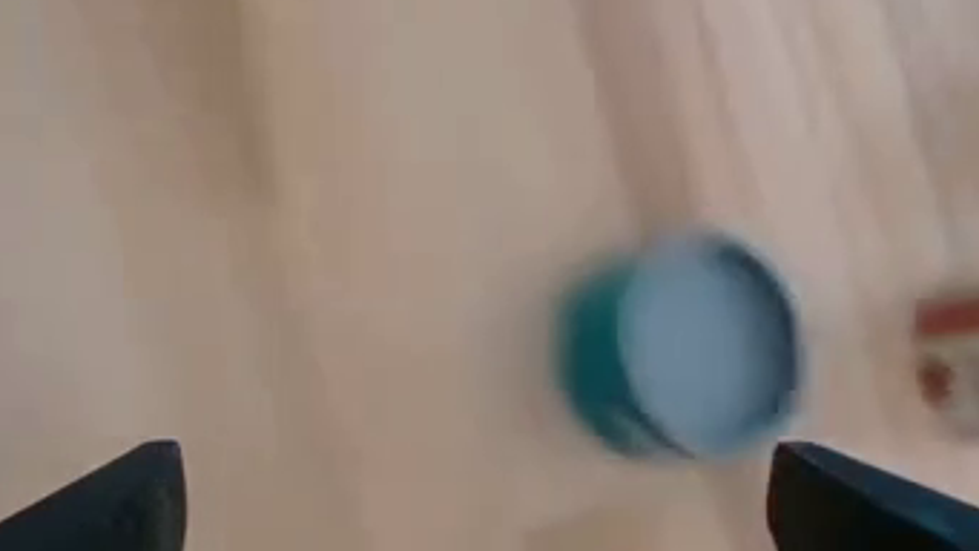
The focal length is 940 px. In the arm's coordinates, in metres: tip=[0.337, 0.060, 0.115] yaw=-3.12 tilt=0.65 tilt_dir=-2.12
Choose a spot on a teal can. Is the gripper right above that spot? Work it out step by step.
Teal can: at (681, 368)
Spot straight below the gripper: (246, 478)
Error right in the picture ≈ 0.113 m
Error up in the picture ≈ 0.030 m
Picture right, in the arm's axes = (cos(yaw), sin(yaw)) = (cos(-3.12), sin(-3.12)) = (-1.000, -0.022)
Picture up, in the arm's axes = (-sin(yaw), cos(yaw)) = (0.022, -1.000)
Move = error right · picture right + error up · picture up = 0.113 · (-1.000, -0.022) + 0.030 · (0.022, -1.000) = (-0.112, -0.032) m
New position = tip + move = (0.337, 0.060) + (-0.112, -0.032) = (0.225, 0.028) m
Distance to move = √((-0.112)² + (-0.032)²) = 0.116 m
Lined up (within 0.02 m)? 0.116 ≥ 0.02, so no
